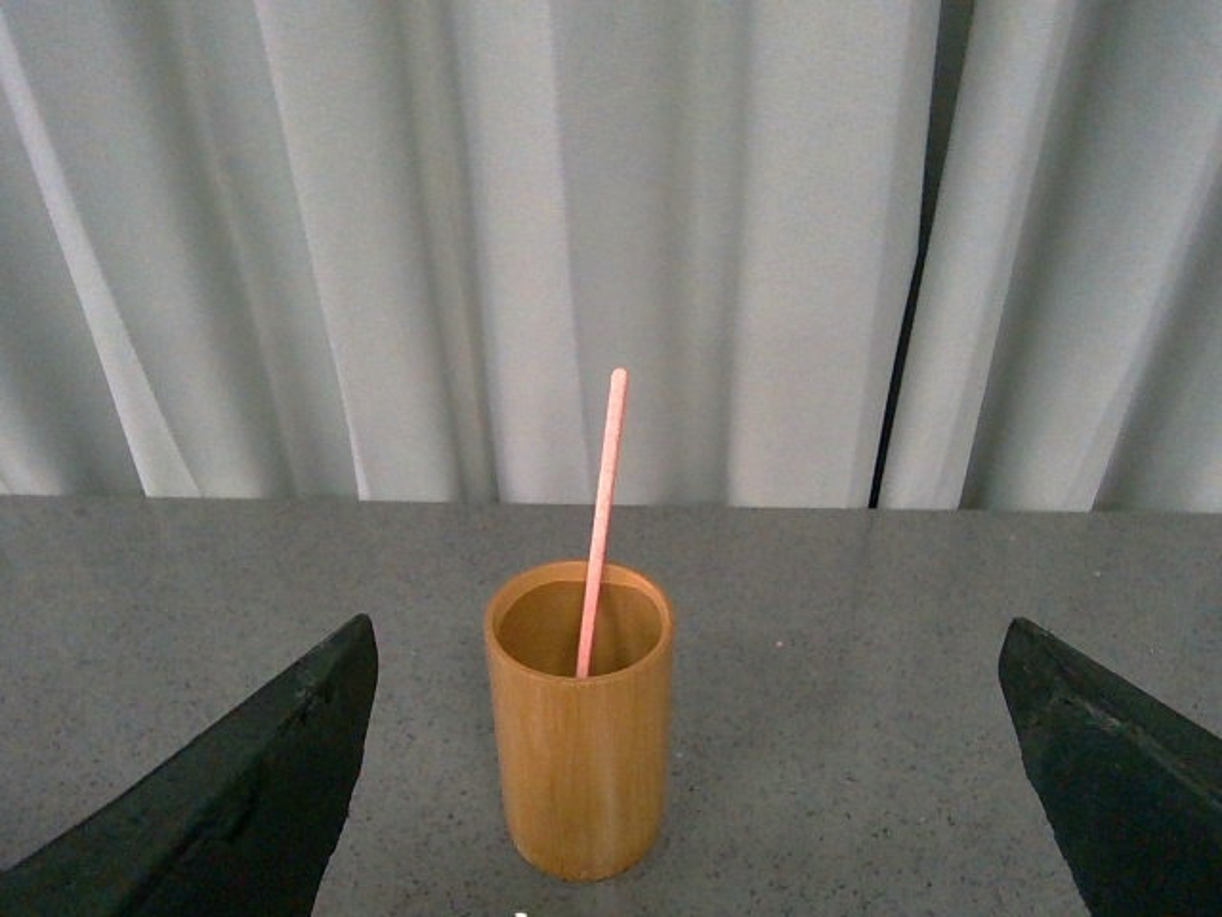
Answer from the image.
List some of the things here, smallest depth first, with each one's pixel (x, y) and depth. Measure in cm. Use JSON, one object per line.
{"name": "orange cup", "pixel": [583, 763], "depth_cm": 31.4}
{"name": "pink stick", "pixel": [619, 379], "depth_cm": 35.0}
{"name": "gray curtain", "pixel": [923, 253], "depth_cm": 55.9}

